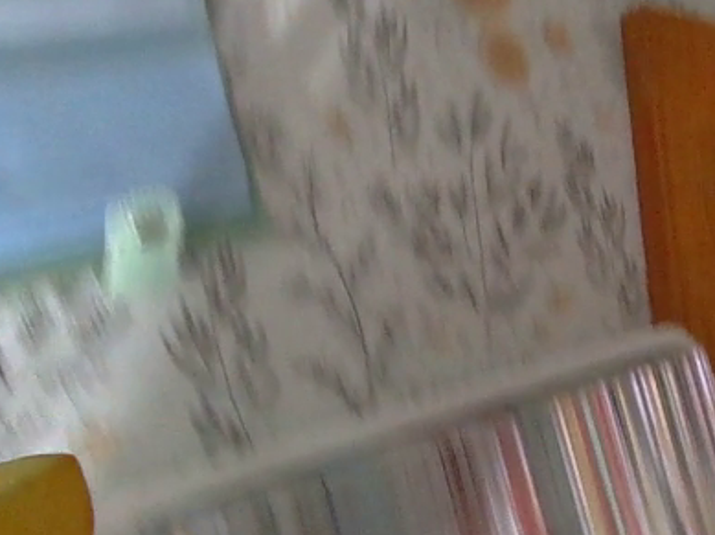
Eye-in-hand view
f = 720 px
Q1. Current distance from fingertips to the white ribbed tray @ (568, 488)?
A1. About 17.8 cm.

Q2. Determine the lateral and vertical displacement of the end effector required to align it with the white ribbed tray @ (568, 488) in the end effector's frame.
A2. Right: 5.0 cm, down: 12.4 cm.

